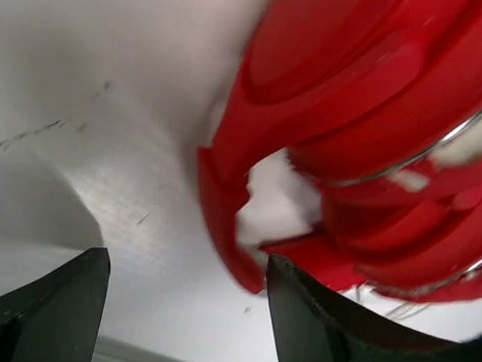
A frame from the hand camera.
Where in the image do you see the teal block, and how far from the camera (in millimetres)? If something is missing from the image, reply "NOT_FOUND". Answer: NOT_FOUND
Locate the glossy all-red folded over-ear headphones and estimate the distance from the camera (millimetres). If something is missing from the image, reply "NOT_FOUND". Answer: (388, 117), 85 millimetres
